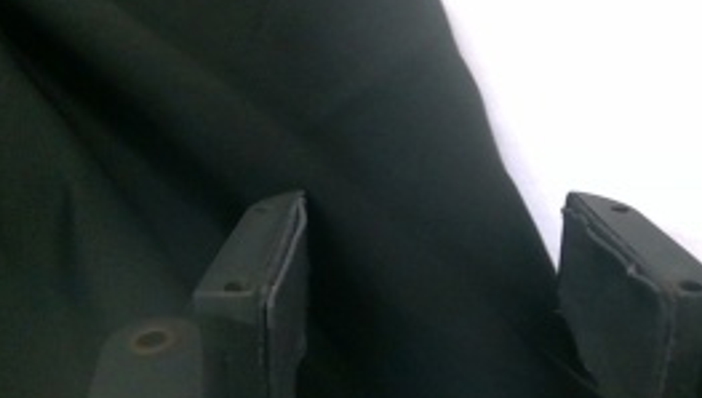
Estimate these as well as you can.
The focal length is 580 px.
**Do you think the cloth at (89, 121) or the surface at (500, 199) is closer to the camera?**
The surface at (500, 199).

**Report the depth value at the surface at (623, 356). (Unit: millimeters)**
~81 millimeters.

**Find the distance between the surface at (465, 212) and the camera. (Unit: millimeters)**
~139 millimeters.

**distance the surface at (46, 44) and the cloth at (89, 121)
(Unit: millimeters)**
~28 millimeters.

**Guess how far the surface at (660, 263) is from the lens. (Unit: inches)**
~3.0 inches.

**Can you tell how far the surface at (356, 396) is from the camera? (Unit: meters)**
~0.127 meters.

